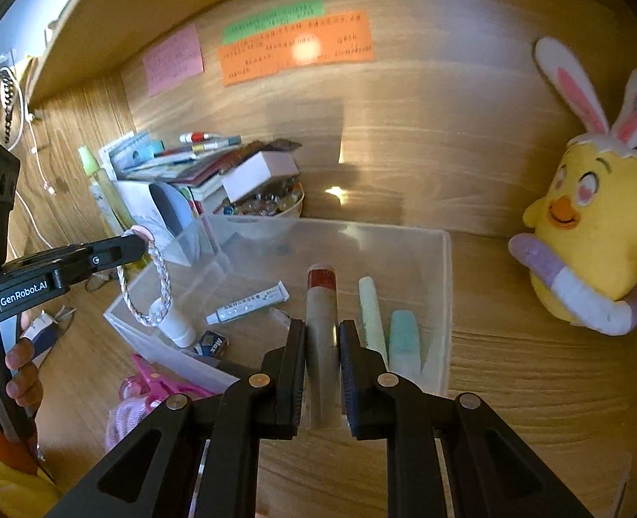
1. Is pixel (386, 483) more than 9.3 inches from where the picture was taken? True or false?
false
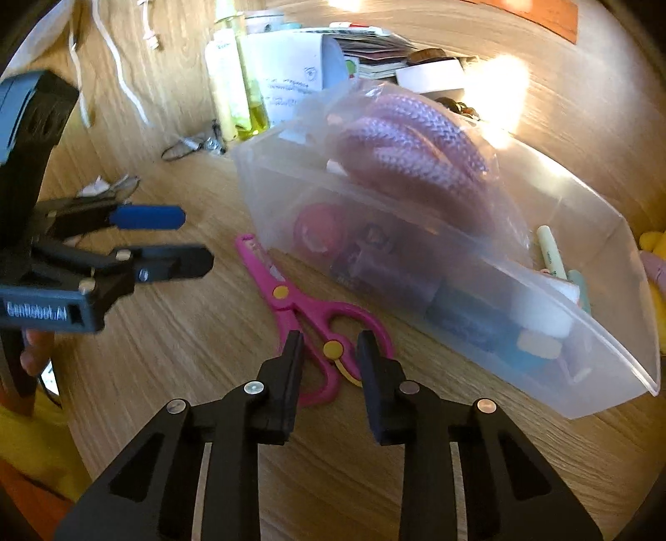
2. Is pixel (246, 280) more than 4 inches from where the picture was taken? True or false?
true
